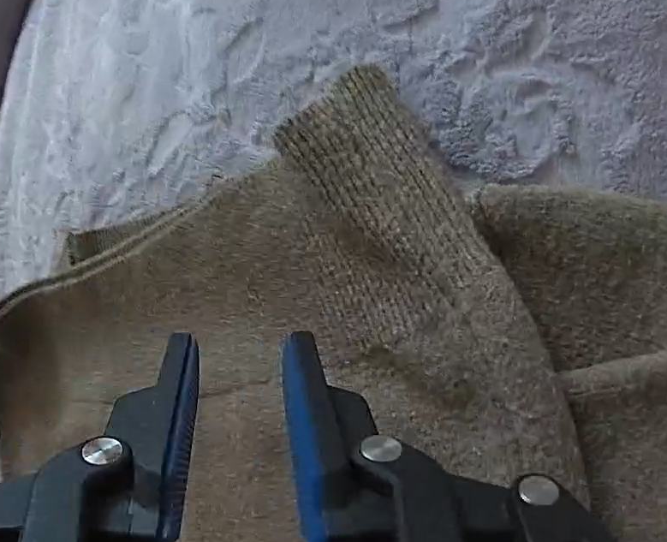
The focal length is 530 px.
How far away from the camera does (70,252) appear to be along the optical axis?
280 mm

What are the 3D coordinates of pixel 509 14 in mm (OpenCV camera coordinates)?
(57, -76, 143)

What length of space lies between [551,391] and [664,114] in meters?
0.079

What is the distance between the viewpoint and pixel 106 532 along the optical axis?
0.065 meters

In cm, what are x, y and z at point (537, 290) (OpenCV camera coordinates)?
(5.4, 0.6, 13.1)

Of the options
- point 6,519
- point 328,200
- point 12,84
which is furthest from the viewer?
point 12,84

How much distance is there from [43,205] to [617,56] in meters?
0.377

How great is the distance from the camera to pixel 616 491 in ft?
0.347

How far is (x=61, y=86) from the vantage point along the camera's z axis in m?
0.345

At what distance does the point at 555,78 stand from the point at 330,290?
0.095 m

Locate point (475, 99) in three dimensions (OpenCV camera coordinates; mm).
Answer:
(45, -50, 150)

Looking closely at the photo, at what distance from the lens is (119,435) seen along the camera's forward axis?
85 millimetres

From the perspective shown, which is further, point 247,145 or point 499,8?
point 247,145

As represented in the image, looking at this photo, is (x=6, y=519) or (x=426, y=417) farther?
(x=426, y=417)

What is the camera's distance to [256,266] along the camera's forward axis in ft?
0.606

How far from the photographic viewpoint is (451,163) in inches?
6.07

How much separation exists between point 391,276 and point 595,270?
5.8 centimetres

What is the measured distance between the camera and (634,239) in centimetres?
11.1

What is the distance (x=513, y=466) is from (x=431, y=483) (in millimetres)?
59

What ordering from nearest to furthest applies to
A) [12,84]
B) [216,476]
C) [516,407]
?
1. [516,407]
2. [216,476]
3. [12,84]

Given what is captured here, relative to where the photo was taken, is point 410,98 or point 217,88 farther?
point 217,88

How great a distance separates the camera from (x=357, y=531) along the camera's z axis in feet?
0.231

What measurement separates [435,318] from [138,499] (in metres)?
0.093
